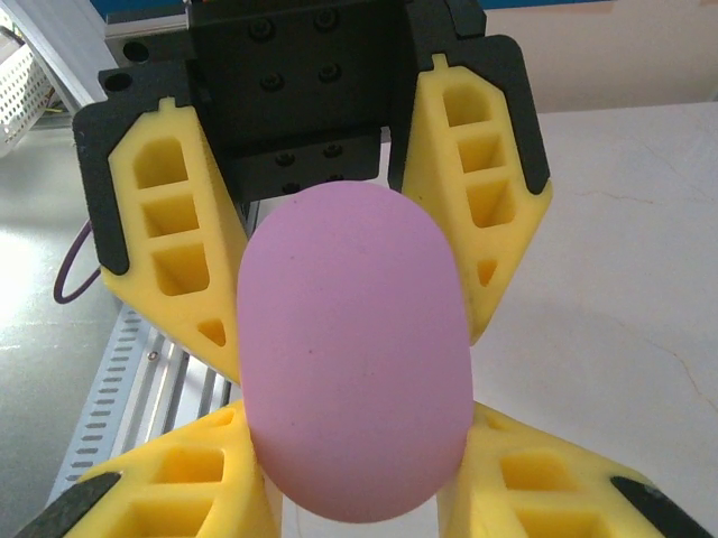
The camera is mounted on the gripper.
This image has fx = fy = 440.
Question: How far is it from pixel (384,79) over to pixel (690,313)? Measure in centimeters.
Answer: ~44.5 cm

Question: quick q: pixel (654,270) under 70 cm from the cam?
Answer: Yes

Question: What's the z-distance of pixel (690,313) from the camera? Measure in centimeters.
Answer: ~42.3 cm

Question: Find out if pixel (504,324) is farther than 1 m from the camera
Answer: No

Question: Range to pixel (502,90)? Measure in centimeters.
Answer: ~10.2 cm

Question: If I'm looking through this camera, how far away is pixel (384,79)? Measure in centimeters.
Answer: ~12.6 cm

